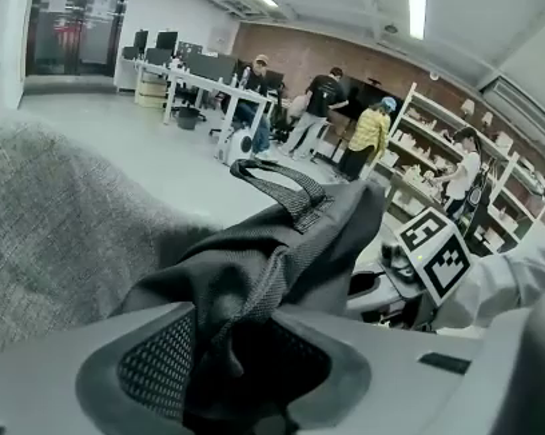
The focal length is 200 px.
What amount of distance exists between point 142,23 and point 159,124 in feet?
9.206

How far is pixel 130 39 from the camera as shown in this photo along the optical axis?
2.460 m

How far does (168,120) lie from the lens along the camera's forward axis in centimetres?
246.8

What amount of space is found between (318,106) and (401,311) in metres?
3.059

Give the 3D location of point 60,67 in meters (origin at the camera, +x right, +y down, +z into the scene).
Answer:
(-3.640, -2.744, 1.767)

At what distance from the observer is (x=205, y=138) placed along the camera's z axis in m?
2.424

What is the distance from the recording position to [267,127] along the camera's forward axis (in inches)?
94.81

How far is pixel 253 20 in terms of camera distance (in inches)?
147.15

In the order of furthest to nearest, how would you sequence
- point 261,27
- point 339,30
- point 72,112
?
point 261,27
point 339,30
point 72,112

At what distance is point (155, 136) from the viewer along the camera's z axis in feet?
6.263

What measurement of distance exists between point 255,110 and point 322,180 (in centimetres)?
137.5

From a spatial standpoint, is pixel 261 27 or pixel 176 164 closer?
pixel 176 164

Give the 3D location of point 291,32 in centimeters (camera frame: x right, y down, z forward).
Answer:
(66.3, -416.9, 363.8)

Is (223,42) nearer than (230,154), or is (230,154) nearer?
(230,154)

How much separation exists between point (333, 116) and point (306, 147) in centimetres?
127.7

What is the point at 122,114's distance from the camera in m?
2.080

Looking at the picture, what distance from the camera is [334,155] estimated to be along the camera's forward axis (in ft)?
13.519
